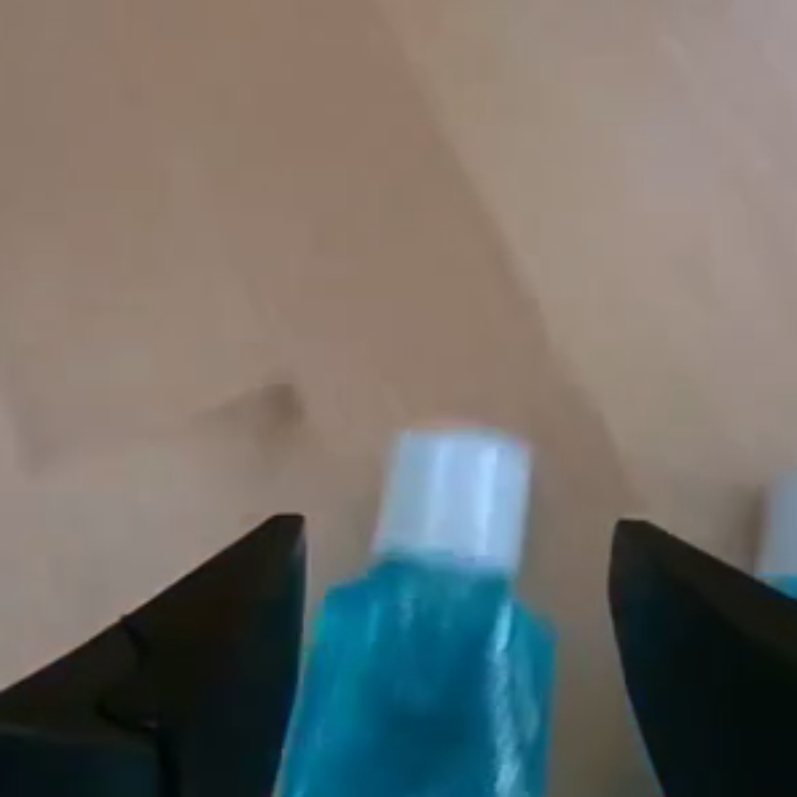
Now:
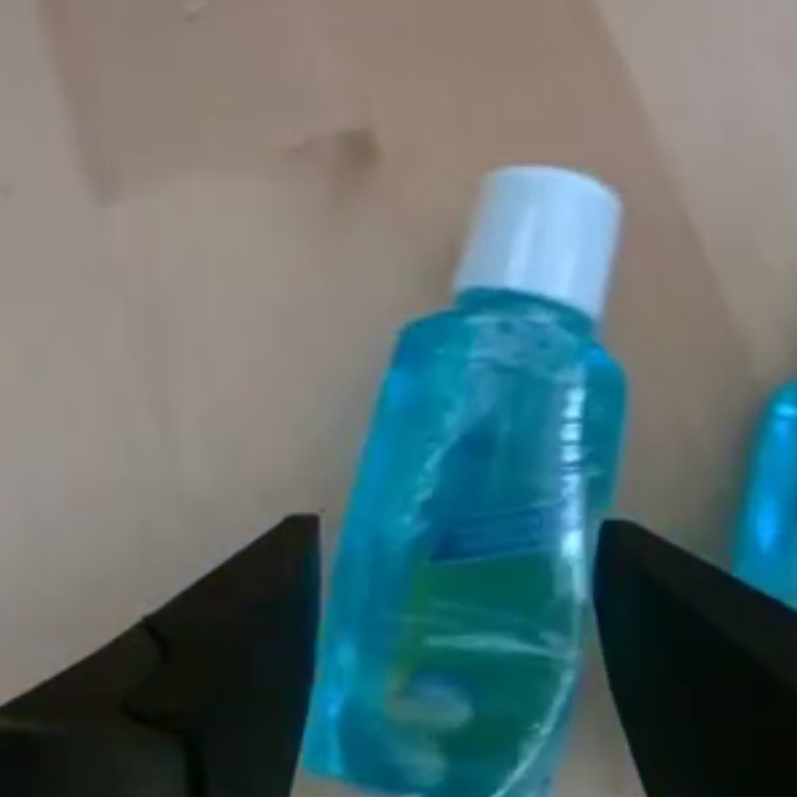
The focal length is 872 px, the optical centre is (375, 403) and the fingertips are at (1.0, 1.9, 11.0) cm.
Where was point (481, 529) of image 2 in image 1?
out of view
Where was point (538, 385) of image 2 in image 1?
[463, 644]
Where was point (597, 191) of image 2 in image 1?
[502, 449]
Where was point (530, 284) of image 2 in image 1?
[447, 544]
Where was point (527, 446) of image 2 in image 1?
[457, 708]
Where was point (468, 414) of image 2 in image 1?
[395, 681]
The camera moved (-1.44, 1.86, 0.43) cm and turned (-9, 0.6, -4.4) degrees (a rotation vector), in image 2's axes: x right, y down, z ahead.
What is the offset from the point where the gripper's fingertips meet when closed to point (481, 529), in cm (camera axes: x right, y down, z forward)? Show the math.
Match in image 1: out of view, so can't triangulate
Depth by eye ≈ 12.1 cm
Right of the camera = (x − centre x) × depth / focal length = (481 − 375) × 12.1 / 872 = 1.5 cm
Down from the camera = (y − centre y) × depth / focal length = (529 − 403) × 12.1 / 872 = 1.7 cm
Offset = (right, down, depth) − fingertips = (1.5, 1.7, 12.1) − (1.0, 1.9, 11.0) = (0.5, -0.2, 1.1) cm
Would closing now pinch that exact spot? maybe
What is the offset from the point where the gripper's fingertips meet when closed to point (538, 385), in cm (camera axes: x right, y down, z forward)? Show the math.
Match in image 1: (463, 644)
Lens distortion: small
With the camera's turn undone = (463, 644) rotated by (9, -0.6, 4.4) degrees = (438, 507)
Parallax in y = 507 − 385 = 122 px
Pixels from centre = 507 − 403 = 104 px
Depth = (focal length × move down − pixels from centre × move ahead) / parallax = (872 × 1.86 − 104 × 0.43) / 122 = (1621.92 − 44.72) / 122 = 1577.2 / 122 = 12.9 cm
Right of the camera = (x − centre x) × depth / focal length = (538 − 375) × 12.9 / 872 = 2.4 cm
Down from the camera = (y − centre y) × depth / focal length = (385 − 403) × 12.9 / 872 = -0.3 cm
Offset = (right, down, depth) − fingertips = (2.4, -0.3, 12.9) − (1.0, 1.9, 11.0) = (1.4, -2.2, 1.9) cm
Would closing now pinch that exact spot? no
